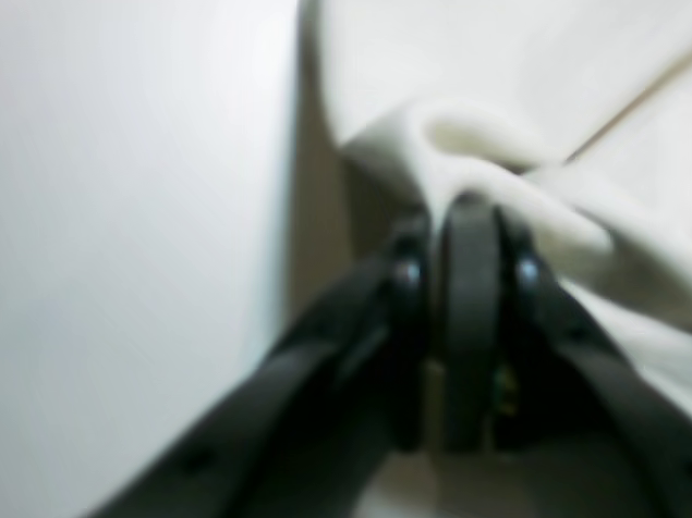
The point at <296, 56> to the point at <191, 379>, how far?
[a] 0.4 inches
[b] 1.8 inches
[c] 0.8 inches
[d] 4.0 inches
[d] 4.0 inches
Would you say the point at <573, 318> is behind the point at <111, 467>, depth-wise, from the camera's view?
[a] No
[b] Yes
[a] No
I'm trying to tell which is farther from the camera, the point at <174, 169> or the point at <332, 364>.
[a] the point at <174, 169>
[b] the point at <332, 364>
[a] the point at <174, 169>
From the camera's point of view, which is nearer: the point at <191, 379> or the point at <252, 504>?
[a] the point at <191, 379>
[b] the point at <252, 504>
[b] the point at <252, 504>
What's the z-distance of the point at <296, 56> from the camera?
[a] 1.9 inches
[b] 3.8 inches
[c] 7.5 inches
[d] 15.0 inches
[c] 7.5 inches
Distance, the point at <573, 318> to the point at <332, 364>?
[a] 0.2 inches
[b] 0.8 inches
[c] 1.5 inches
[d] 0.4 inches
[c] 1.5 inches
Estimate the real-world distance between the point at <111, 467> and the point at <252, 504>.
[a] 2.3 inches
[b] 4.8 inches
[b] 4.8 inches
